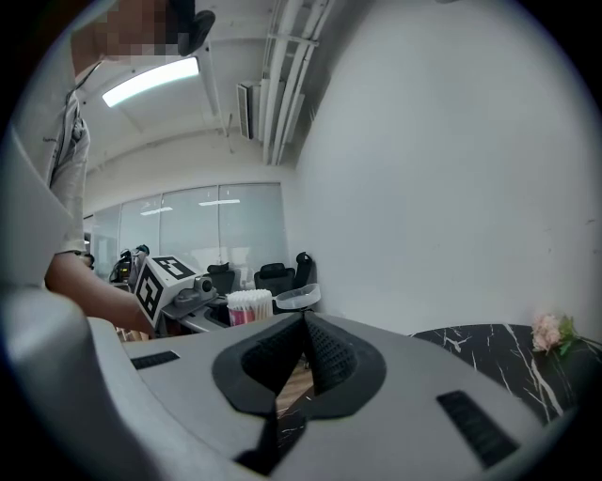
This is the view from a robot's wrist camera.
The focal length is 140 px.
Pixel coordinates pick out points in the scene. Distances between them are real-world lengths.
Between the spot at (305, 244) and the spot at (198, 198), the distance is 7 feet.
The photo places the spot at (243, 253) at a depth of 8 feet.
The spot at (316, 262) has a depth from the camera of 7 feet.
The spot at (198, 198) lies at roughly 7 feet from the camera.
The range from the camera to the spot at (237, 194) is 8 feet.
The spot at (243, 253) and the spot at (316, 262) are 4 feet apart.
